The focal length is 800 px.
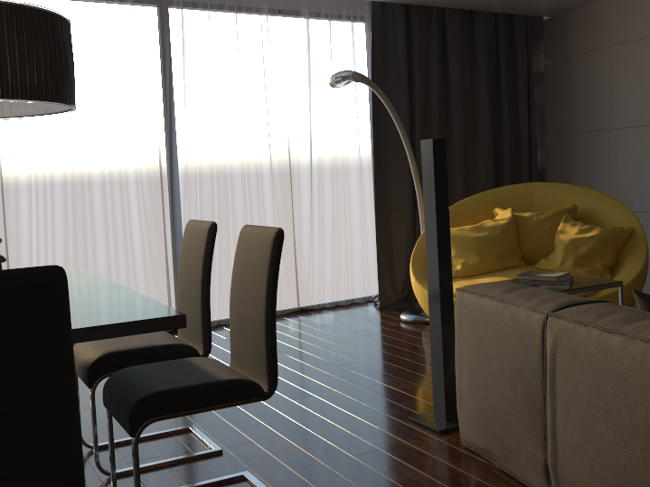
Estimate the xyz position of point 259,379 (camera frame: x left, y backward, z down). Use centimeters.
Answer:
(22, -277, 46)

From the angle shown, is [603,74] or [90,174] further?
[603,74]

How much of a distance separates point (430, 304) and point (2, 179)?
3234 millimetres

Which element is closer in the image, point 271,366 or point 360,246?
point 271,366

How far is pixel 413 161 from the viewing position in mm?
5799

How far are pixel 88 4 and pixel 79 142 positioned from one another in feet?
3.17

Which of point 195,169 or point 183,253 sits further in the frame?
point 195,169

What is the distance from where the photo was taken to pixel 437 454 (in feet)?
10.5

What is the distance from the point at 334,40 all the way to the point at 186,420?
388cm

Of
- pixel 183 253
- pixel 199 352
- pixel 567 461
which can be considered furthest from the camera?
pixel 183 253

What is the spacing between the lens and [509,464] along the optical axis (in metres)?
2.84

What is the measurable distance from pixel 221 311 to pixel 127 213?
1056mm

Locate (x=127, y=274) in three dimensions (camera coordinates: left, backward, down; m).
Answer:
(1.42, -5.81, 0.22)

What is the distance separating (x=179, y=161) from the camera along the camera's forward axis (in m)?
5.97

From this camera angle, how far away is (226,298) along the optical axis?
624cm

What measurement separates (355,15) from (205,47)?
4.89 ft

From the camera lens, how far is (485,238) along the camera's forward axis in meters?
5.17

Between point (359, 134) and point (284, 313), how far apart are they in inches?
66.5

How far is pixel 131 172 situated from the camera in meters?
5.79

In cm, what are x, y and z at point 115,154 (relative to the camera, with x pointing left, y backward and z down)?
(150, -574, -64)

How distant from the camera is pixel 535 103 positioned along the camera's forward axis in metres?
7.38

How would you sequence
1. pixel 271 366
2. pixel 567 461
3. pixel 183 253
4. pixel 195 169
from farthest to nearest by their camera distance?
1. pixel 195 169
2. pixel 183 253
3. pixel 271 366
4. pixel 567 461

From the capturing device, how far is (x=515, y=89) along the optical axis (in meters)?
7.31
